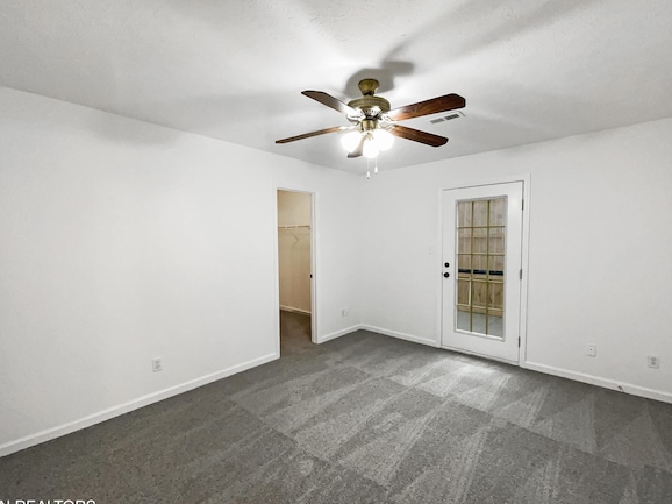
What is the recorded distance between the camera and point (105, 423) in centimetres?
257

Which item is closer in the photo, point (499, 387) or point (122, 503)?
point (122, 503)

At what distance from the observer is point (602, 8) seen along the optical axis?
134 cm

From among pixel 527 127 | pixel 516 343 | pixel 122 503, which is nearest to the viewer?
pixel 122 503

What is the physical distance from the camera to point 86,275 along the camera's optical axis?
99.3 inches

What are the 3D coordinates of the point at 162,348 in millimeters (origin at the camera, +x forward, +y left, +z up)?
(2938, 1541, -863)

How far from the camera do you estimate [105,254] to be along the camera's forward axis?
2600 millimetres

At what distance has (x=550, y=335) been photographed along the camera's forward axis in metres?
3.21

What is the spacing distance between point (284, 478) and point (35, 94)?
2997mm

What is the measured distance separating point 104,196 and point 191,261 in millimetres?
856

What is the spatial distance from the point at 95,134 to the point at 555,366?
461 centimetres

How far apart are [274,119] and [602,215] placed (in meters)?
3.07

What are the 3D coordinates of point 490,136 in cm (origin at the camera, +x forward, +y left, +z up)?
(306, -151, 112)

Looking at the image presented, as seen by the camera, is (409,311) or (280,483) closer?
(280,483)

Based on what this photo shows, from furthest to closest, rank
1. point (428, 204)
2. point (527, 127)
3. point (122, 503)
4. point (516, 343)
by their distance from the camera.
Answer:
1. point (428, 204)
2. point (516, 343)
3. point (527, 127)
4. point (122, 503)

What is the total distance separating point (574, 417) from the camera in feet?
7.98

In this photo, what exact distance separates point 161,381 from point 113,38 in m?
2.59

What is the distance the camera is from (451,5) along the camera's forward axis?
1360 mm

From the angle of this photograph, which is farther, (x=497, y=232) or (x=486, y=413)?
(x=497, y=232)

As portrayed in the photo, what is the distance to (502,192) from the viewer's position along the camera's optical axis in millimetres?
3469

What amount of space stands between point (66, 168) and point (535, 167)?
4.12 metres

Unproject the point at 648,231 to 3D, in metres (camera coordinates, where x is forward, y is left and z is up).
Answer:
(2.64, -2.69, 0.18)

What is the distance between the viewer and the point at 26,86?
2174 mm
